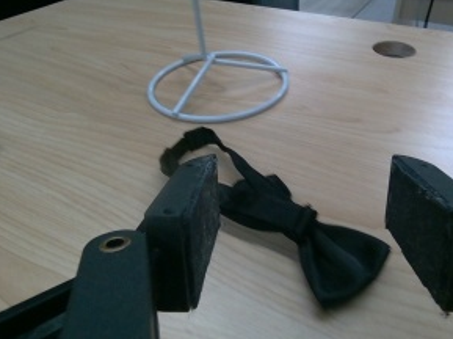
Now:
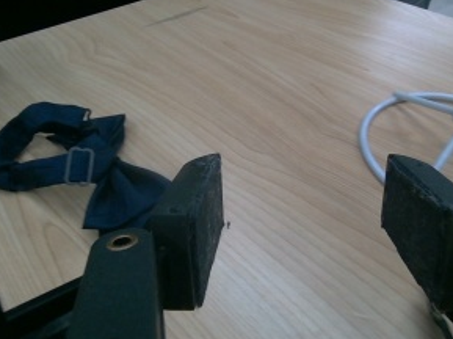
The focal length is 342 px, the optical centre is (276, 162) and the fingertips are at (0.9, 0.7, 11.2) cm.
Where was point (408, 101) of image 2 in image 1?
[193, 61]
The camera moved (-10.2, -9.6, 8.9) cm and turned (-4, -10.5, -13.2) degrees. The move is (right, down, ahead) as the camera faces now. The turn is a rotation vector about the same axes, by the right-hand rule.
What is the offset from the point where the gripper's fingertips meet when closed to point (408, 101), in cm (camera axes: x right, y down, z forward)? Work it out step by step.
Same point in image 1: (193, 61)
Lens distortion: small
With the camera's turn undone = (193, 61) rotated by (4, 10.5, 13.2) degrees = (283, 28)
Shift in x = 283 - 408 = -125 px
Pixels from centre = 283 - 276 = 7 px
Depth = (focal length × move right - pixels from centre × move ahead) / shift = (342 × (-10.2) - 7 × 8.9) / (-125) = (-3488.4 - 62.3) / (-125) = -3550.7 / (-125) = 28.4 cm
Right of the camera = (x - centre x) × depth / focal length = (408 - 276) × 28.4 / 342 = 11.0 cm
Down from the camera = (y - centre y) × depth / focal length = (101 - 162) × 28.4 / 342 = -5.1 cm
From the fingertips = (right, down, depth) - fingertips = (11.0, -5.1, 28.4) - (0.9, 0.7, 11.2) = (10.1, -5.8, 17.2) cm
Between the fingers? no
